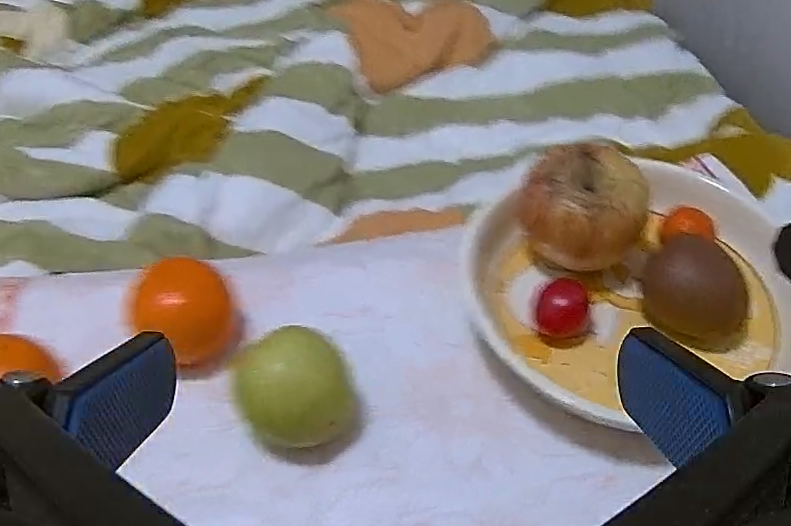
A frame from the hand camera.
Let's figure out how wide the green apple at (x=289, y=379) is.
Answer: 50 mm
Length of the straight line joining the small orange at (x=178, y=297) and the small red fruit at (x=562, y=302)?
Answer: Close to 189 mm.
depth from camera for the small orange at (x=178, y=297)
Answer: Estimated at 353 mm.
